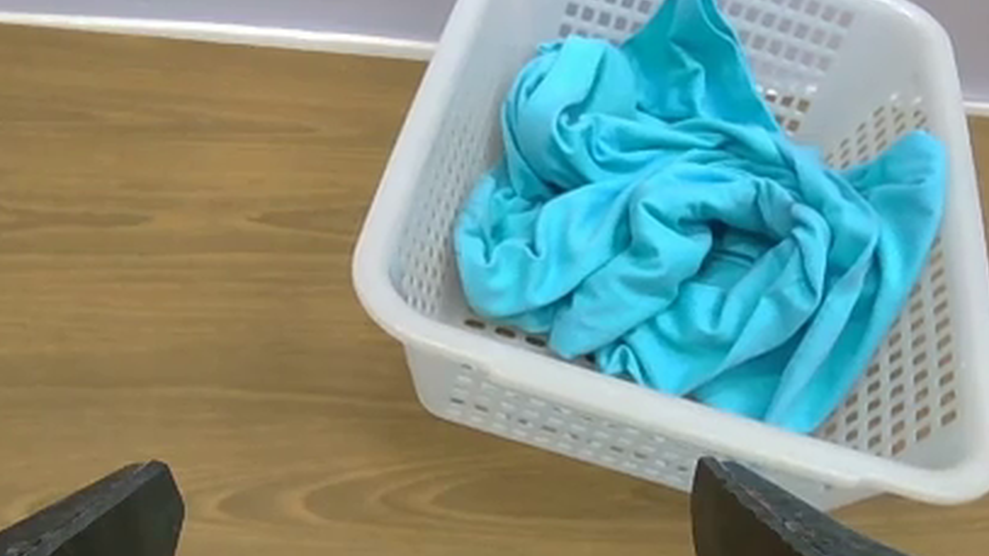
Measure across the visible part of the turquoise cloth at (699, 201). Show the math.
True size ≈ 22.6 cm
Opposite edges: (506, 105), (902, 303)
Size in the image = √((902 − 506)² + (303 − 105)²) = 443 px
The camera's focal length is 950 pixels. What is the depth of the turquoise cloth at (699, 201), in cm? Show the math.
Distance = focal length × true size ÷ size in the image = 950 × 22.6 ÷ 443 = 48.5 cm
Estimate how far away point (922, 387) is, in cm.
41.2
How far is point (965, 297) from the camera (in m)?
0.412
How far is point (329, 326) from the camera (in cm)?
46.7
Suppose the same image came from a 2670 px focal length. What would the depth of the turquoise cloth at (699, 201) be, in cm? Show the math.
Distance = focal length × true size ÷ size in the image = 2670 × 22.6 ÷ 443 = 136.2 cm
